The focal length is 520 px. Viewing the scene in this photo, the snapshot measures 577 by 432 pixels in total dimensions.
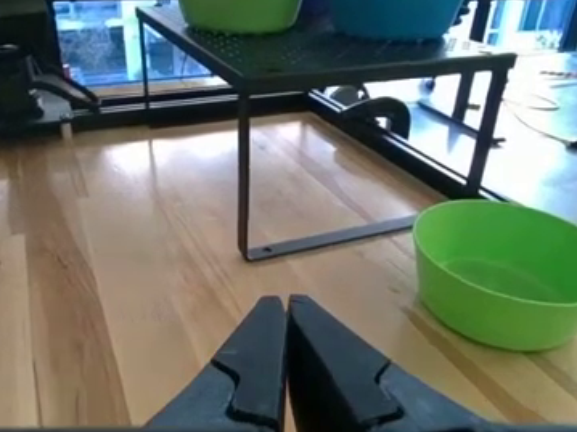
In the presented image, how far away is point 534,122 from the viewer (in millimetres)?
3546

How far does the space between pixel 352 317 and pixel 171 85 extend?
0.49 meters

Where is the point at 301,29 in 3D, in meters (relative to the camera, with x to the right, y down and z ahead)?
(0.010, -0.161, 0.458)

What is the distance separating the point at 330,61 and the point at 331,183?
169 millimetres

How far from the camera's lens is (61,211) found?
0.43 m

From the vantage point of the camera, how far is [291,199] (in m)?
0.48

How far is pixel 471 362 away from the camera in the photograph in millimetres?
309

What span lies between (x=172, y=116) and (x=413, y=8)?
33.8 cm

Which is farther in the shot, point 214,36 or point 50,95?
point 50,95

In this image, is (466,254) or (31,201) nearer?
(466,254)

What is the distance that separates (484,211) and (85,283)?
28.6cm

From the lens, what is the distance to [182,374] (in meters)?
0.28

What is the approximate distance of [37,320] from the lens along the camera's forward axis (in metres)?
0.31

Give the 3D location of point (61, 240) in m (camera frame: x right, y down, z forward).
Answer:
(-0.179, 0.019, 0.395)

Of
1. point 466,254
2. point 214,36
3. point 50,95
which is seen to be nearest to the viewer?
point 466,254

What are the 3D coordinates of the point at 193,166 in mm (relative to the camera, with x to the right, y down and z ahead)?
(-98, -51, 530)

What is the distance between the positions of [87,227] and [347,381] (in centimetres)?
38.7

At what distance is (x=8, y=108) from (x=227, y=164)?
0.866ft

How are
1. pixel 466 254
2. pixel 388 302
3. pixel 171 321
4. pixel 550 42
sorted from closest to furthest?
pixel 171 321 < pixel 388 302 < pixel 466 254 < pixel 550 42

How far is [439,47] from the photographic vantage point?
0.41m

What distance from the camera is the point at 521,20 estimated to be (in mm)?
4841

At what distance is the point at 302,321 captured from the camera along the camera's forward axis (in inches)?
3.48
